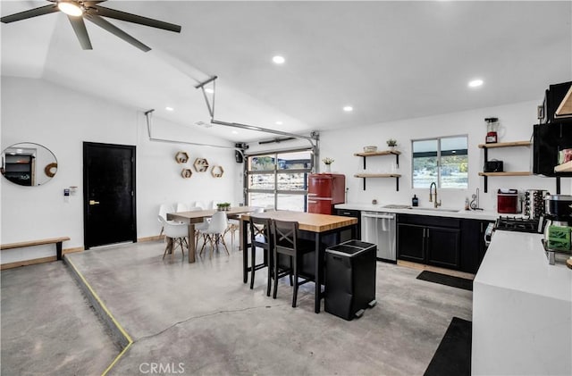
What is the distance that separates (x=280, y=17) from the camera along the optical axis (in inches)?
100.0

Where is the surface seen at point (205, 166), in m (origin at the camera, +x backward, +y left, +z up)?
(-7.20, 2.17, 0.58)

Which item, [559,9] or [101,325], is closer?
[559,9]

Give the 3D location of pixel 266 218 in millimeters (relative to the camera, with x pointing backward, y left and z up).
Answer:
(-3107, 222, -352)

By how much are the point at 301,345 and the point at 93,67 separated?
4.95 meters

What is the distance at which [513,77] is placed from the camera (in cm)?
308

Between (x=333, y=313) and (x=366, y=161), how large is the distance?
334 centimetres

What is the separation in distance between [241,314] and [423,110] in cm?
395

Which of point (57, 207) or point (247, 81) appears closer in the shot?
point (247, 81)

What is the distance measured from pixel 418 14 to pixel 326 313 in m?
2.87

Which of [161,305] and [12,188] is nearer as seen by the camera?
[161,305]

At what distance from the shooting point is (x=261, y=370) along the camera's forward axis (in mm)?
1901

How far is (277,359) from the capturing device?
2.02 meters

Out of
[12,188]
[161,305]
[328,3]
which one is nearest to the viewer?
[328,3]

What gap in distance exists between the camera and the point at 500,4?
2.08m

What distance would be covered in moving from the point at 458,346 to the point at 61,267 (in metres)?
5.68

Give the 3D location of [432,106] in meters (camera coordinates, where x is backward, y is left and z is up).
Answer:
(-4.10, -2.23, 1.24)

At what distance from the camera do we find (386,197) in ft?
16.5

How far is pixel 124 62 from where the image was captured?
3992 mm

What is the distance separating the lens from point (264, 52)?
3.12 m

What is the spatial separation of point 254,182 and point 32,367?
612 cm

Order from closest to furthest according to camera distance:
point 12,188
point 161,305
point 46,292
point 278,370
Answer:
point 278,370 → point 161,305 → point 46,292 → point 12,188

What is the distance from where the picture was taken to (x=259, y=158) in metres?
7.75
